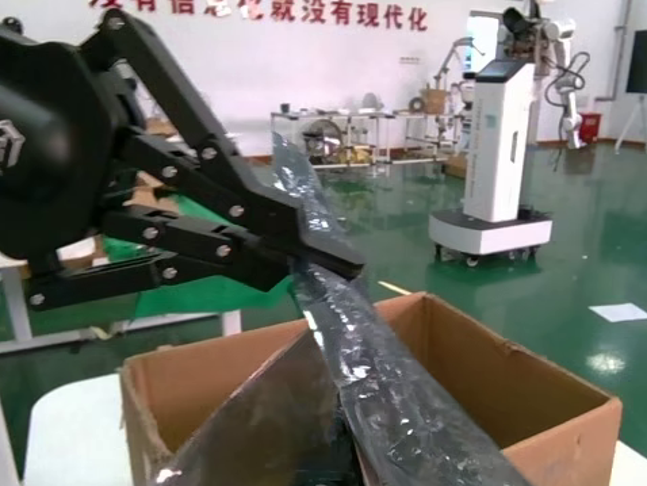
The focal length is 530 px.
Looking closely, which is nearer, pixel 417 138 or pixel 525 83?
pixel 525 83

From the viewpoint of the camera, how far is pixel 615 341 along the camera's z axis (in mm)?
2208

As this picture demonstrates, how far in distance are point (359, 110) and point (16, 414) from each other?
5827 mm

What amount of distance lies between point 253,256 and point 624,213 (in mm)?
4767

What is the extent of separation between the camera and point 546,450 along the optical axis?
337mm

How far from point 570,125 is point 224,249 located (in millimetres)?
3270

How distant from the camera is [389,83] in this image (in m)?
7.06

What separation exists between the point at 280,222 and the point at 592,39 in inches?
335.68

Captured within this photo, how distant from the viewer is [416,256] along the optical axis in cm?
337.2

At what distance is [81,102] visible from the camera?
188 mm

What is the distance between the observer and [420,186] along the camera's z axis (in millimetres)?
5430

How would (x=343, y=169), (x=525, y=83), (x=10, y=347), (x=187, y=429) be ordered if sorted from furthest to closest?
(x=343, y=169) → (x=525, y=83) → (x=10, y=347) → (x=187, y=429)

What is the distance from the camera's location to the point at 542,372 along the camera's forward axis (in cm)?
43.2

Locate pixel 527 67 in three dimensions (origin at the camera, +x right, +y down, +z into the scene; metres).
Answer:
(1.148, -0.993, 2.938)

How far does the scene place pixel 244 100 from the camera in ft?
21.81

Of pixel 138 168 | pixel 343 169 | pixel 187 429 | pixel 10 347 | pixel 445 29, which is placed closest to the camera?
pixel 138 168

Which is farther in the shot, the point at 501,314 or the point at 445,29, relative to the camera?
the point at 445,29

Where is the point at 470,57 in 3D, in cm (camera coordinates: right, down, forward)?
(202.0, -254.9, 722.3)

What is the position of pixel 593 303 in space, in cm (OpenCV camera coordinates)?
(136.1, 30.7, 258.3)

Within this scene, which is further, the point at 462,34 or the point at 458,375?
the point at 462,34

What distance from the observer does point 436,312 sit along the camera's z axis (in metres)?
0.55

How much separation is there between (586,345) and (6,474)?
2.11m

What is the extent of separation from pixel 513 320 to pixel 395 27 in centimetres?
547.5
